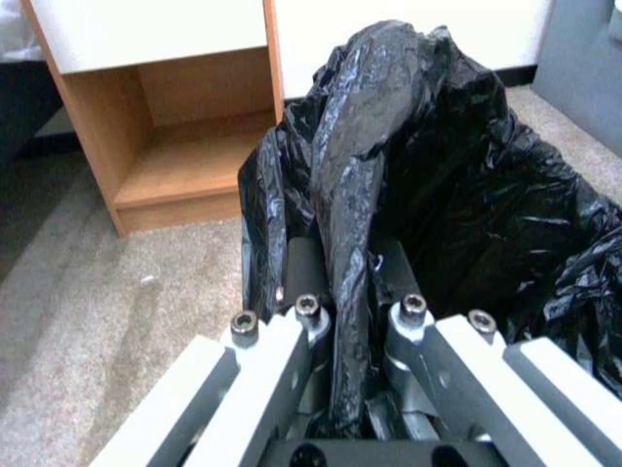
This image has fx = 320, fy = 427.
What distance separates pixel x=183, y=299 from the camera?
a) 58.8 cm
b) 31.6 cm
a)
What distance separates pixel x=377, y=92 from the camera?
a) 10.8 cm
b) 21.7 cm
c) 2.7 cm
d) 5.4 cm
a)
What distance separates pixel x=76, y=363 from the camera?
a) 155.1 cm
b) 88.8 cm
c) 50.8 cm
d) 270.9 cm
c)
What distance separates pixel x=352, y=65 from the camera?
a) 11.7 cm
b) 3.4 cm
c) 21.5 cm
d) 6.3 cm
a)
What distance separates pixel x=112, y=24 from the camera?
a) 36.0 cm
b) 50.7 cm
b)
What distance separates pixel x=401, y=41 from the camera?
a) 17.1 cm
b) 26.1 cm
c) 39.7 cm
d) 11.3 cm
d)
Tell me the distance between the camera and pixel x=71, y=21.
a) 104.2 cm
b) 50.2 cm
b)
